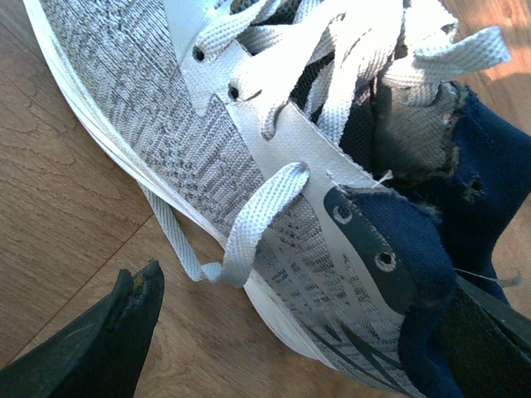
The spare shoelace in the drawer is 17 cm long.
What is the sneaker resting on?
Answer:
The sneaker is resting on a brown wood-look surface.
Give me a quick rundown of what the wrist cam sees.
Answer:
A grey fabric sneaker with white laces and dark blue lining fills most of the view, lying on a brown wood-look surface. Dark gripper fingers show at the lower left and lower right corners.
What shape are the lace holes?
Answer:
Small and round.
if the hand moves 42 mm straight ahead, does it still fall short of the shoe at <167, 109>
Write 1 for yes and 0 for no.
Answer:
0
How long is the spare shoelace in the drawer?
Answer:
The spare shoelace in the drawer is 17 cm long.
